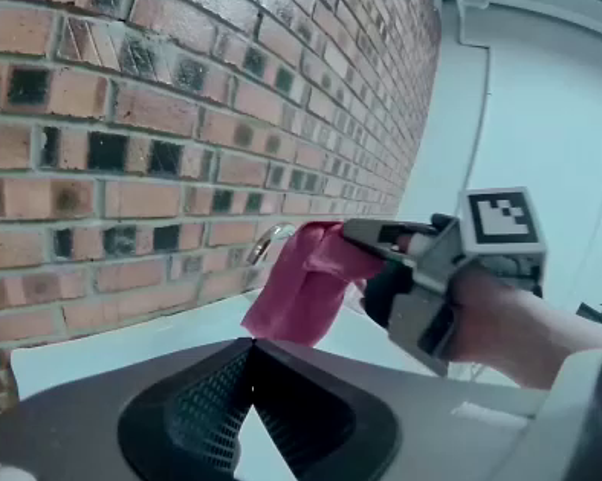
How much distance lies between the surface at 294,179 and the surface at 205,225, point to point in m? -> 0.236 m
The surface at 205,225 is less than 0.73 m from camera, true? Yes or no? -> Yes
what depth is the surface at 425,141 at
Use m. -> 1.459 m
